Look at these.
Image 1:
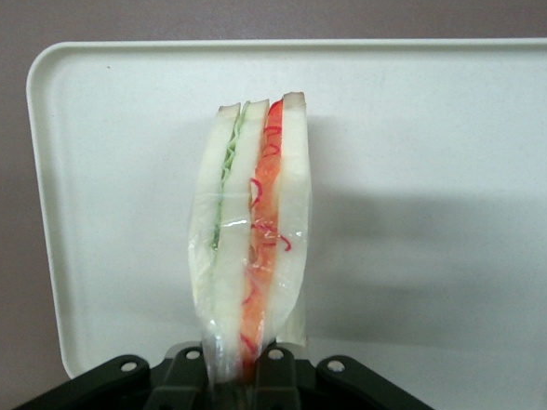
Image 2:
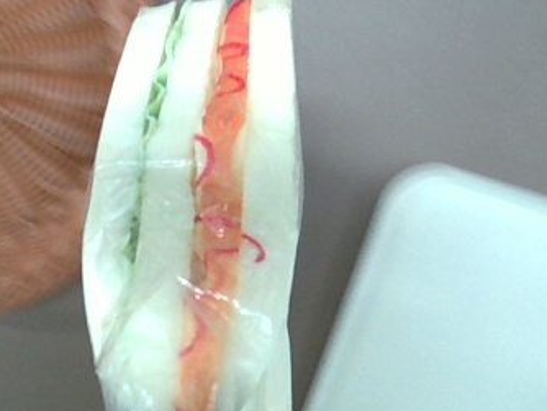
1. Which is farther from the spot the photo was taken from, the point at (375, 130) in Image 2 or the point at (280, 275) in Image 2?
The point at (375, 130) in Image 2.
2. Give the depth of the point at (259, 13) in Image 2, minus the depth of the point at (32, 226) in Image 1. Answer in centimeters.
-9.6 centimetres.
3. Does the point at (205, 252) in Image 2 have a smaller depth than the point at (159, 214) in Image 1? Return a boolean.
True
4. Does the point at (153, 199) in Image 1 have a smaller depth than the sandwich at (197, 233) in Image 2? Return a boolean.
False
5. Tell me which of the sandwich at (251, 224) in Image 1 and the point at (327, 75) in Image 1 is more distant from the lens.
The point at (327, 75) in Image 1.
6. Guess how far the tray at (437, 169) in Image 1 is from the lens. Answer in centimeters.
23.1 centimetres.
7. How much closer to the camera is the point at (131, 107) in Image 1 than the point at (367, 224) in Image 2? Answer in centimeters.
17.0 centimetres.
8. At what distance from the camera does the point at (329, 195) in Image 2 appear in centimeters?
41.2 centimetres.
